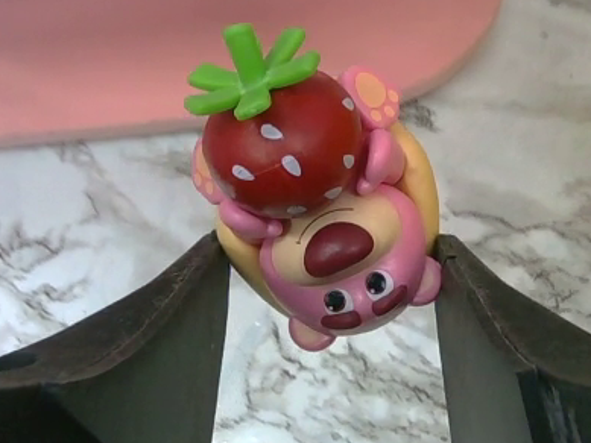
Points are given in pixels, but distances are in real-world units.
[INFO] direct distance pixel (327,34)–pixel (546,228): 6 inches.
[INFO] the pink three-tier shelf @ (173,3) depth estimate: 13 inches.
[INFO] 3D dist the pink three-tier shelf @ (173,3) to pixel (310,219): 10 inches.
